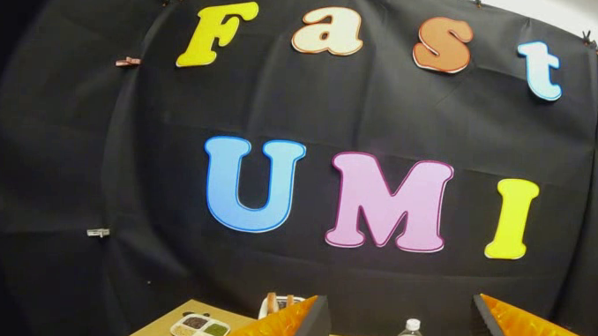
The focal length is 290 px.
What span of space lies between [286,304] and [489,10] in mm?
1296

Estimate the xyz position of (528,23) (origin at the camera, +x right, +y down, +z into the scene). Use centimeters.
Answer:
(78.2, -67.8, 70.7)

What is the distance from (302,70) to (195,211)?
23.91 inches

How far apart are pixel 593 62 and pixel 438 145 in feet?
2.808

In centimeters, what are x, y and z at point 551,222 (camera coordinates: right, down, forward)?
(79.9, 20.3, 65.3)

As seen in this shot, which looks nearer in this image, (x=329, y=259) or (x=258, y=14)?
(x=329, y=259)

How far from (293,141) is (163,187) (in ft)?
1.669

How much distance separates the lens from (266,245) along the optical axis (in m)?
0.848

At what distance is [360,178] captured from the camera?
796 mm

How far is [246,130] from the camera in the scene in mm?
885

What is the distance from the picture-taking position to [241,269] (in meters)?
0.866

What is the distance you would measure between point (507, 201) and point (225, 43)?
114.4cm

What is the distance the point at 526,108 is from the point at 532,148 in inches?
6.25

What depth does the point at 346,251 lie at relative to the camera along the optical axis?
79.2 cm

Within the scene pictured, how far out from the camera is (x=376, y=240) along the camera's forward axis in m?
0.774

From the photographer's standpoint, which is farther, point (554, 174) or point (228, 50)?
point (228, 50)

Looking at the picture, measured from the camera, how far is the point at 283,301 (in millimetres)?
656

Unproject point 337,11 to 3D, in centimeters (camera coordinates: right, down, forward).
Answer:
(7.8, -62.1, 87.3)

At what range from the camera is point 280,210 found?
0.843m

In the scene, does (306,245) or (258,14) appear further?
(258,14)

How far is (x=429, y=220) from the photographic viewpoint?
2.442ft
